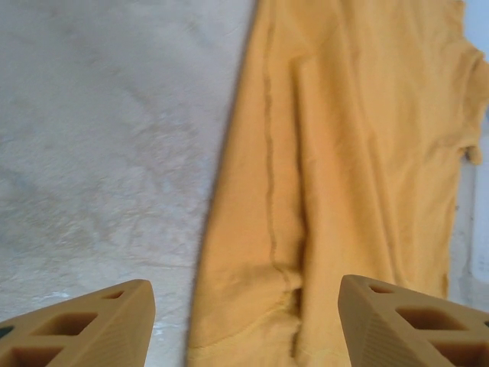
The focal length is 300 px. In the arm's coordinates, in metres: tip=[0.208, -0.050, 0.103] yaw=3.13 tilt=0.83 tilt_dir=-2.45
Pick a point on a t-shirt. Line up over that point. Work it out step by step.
T-shirt: pixel (344, 168)
Going straight down, the gripper lands at: (135, 247)
Offset right in the image ~ 0.199 m
Offset up in the image ~ 0.056 m
Image right, in the arm's axes = (cos(yaw), sin(yaw)) = (cos(3.13), sin(3.13)) = (-1.000, 0.012)
Image up, in the arm's axes = (-sin(yaw), cos(yaw)) = (-0.012, -1.000)
Move = offset right * image right + offset up * image up = 0.199 * (-1.000, 0.012) + 0.056 * (-0.012, -1.000) = (-0.200, -0.054) m
Goal = tip + move = (0.208, -0.050) + (-0.200, -0.054) = (0.008, -0.104) m
Distance to move = sqrt((-0.200)**2 + (-0.054)**2) = 0.207 m
Lined up to begin with (within 0.02 m)? 0.207 >= 0.02, so no
